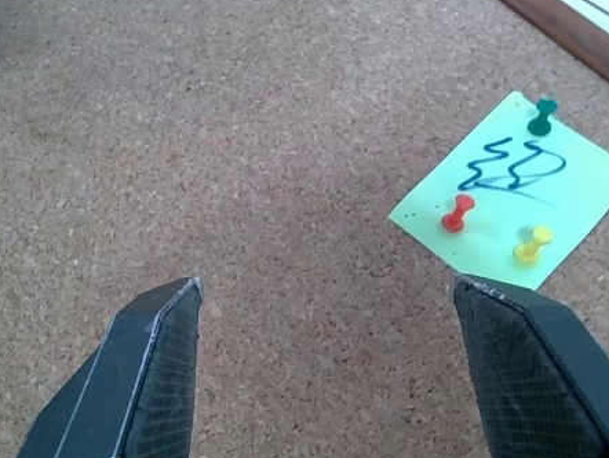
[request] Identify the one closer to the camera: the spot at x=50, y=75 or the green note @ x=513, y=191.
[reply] the green note @ x=513, y=191
